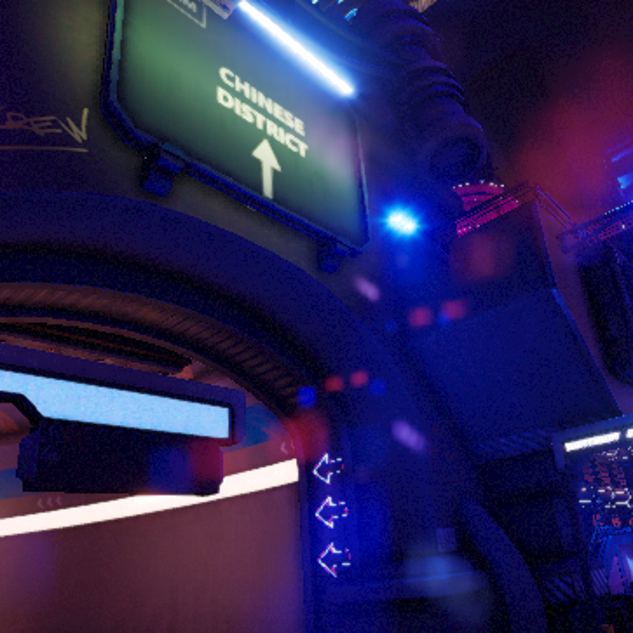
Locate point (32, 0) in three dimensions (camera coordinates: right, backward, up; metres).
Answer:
(-5.37, -12.03, 6.04)

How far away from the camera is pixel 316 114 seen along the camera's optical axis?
55.4 ft

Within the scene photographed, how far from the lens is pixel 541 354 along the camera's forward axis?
1499 centimetres

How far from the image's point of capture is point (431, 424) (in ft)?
54.8

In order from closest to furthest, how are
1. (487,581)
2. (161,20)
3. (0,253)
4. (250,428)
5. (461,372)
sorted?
(0,253) → (161,20) → (487,581) → (461,372) → (250,428)

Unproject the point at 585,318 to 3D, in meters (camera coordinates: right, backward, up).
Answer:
(7.57, -14.85, -0.07)

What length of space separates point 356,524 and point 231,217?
9673 millimetres

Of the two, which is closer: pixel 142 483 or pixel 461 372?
pixel 142 483

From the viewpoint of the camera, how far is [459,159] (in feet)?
63.9

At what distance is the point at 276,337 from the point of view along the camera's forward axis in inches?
672

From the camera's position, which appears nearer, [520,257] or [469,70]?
[520,257]

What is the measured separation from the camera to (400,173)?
20.7 meters

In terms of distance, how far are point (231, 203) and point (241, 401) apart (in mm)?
6271

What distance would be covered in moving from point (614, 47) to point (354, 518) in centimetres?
8330

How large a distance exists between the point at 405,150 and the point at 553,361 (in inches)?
384

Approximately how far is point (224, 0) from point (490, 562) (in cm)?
1534

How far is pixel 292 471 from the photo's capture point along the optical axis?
2076cm

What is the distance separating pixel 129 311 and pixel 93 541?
14635 millimetres

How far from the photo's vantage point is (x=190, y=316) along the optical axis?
612 inches

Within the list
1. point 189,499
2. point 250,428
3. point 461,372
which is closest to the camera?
point 461,372

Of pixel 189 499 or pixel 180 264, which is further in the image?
pixel 189 499

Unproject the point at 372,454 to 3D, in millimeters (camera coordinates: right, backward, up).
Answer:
(1832, -17262, -4391)

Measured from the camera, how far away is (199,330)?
55.3 feet
